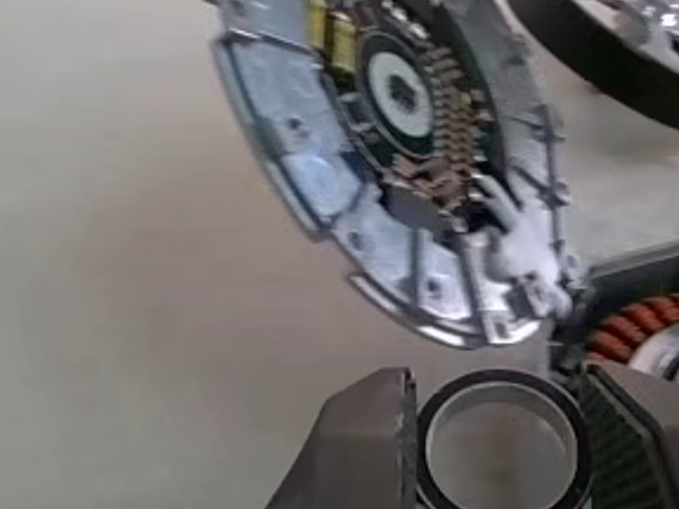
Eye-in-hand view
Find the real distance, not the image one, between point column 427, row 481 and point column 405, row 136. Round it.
0.07 m
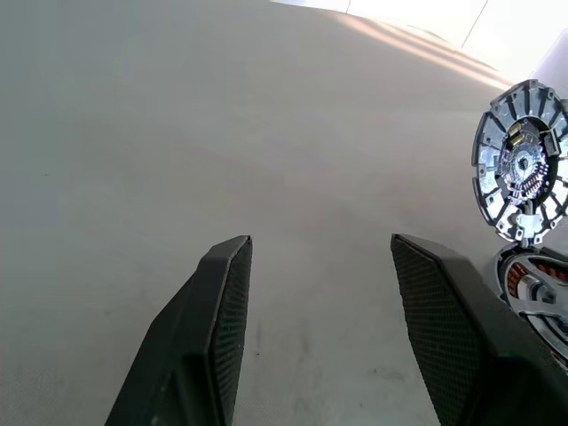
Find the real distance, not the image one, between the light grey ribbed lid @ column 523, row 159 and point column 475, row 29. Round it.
0.67 m
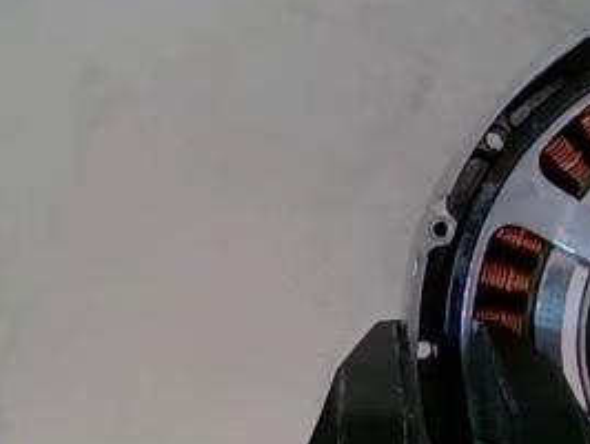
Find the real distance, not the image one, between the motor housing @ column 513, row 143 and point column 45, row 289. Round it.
0.11 m
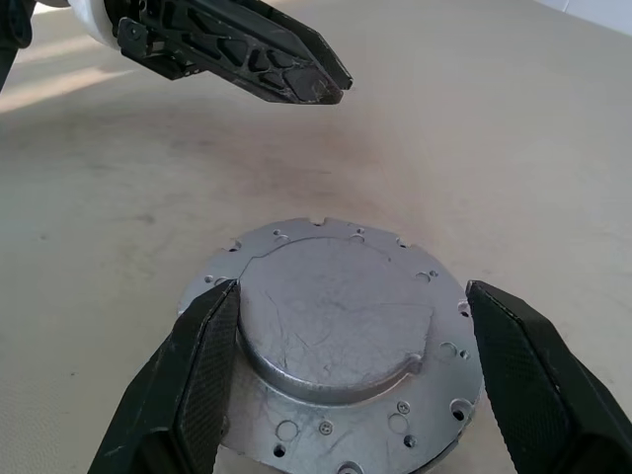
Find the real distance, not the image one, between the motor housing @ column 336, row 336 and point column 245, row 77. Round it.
0.10 m
